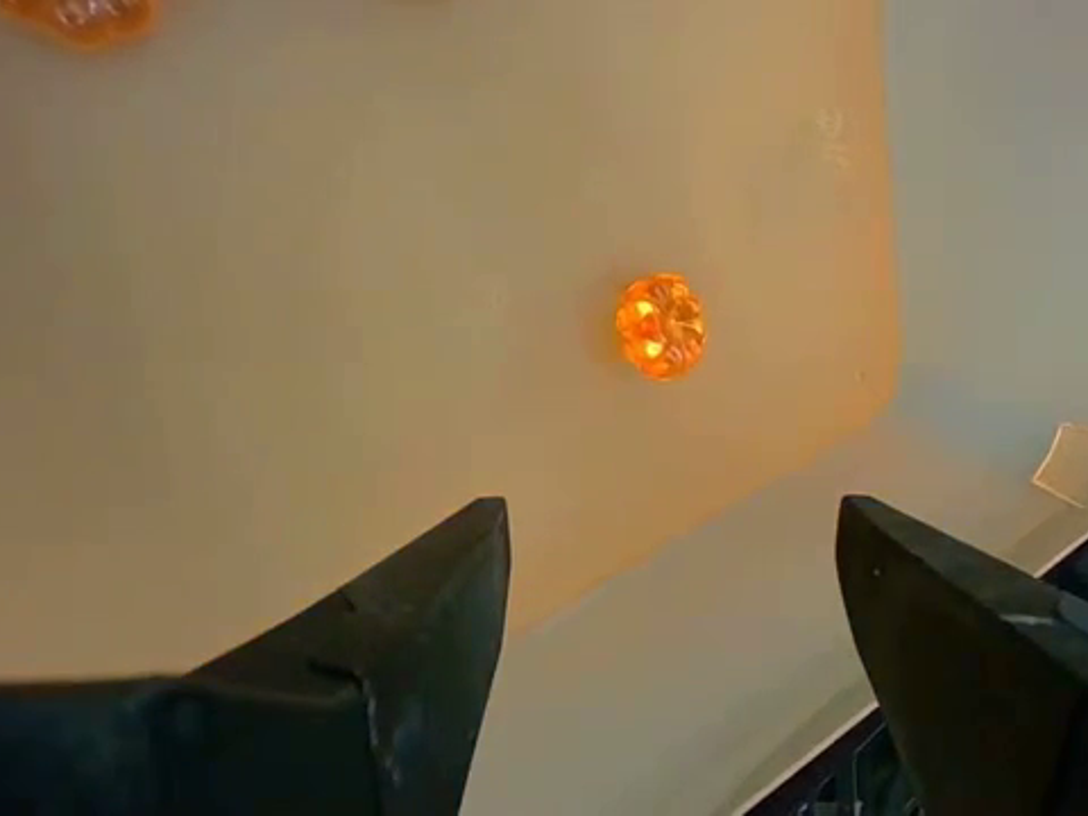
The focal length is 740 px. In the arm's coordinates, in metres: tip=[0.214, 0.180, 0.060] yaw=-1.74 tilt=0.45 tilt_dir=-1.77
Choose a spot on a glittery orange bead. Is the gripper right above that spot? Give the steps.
Glittery orange bead: at (658, 313)
Going straight down, the gripper lands at: (529, 389)
Gap right in the image ≈ 0.030 m
Gap up in the image ≈ 0.016 m
Image right, in the arm's axes = (cos(yaw), sin(yaw)) = (cos(-1.74), sin(-1.74)) = (-0.168, -0.986)
Image up, in the arm's axes = (-sin(yaw), cos(yaw)) = (0.986, -0.168)
Move = gap right × image right + gap up × image up = 0.030 × (-0.168, -0.986) + 0.016 × (0.986, -0.168) = (0.011, -0.032) m
Target = tip + move = (0.214, 0.180) + (0.011, -0.032) = (0.225, 0.148) m
Distance to move = √(0.011² + (-0.032)²) = 0.034 m
Lined up (within 0.02 m)? 0.034 ≥ 0.02, so no
